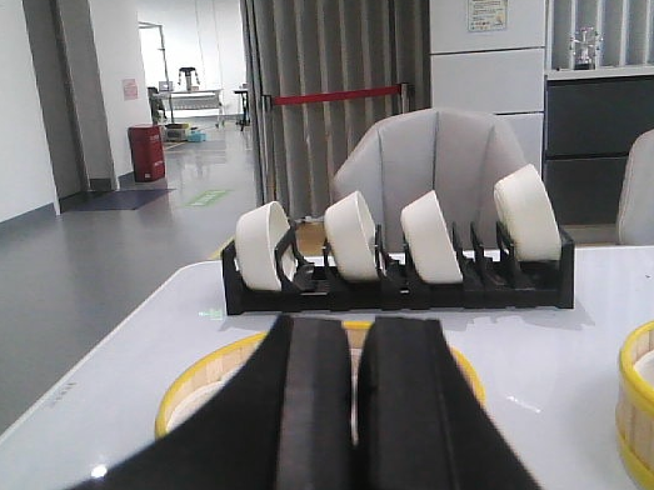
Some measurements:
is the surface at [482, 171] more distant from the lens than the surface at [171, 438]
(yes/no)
yes
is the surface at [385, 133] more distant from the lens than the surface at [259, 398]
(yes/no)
yes
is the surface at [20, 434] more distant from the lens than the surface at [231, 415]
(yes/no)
yes
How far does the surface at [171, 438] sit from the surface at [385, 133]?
roughly 1546 millimetres
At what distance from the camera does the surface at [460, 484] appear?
roughly 74 millimetres
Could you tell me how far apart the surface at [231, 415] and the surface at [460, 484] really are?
roughly 31 millimetres
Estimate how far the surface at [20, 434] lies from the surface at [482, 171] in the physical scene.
roughly 1207 millimetres
